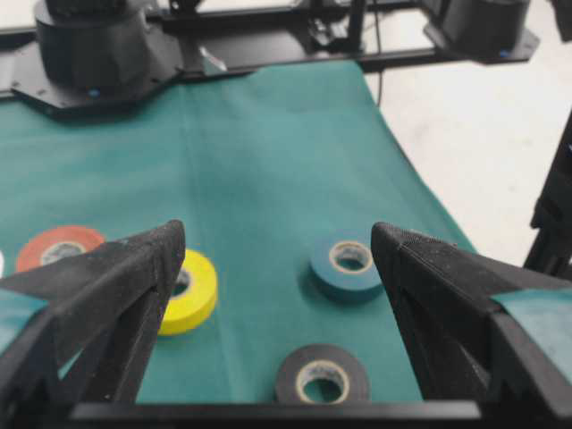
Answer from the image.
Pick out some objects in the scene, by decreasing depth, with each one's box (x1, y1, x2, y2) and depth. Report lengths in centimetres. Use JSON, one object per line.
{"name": "blue tape roll", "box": [310, 231, 383, 303], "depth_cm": 50.4}
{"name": "red tape roll", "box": [16, 226, 105, 273], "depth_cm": 49.2}
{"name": "yellow tape roll", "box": [159, 249, 217, 335], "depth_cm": 44.4}
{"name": "black tape roll", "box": [275, 344, 370, 404], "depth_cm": 41.3}

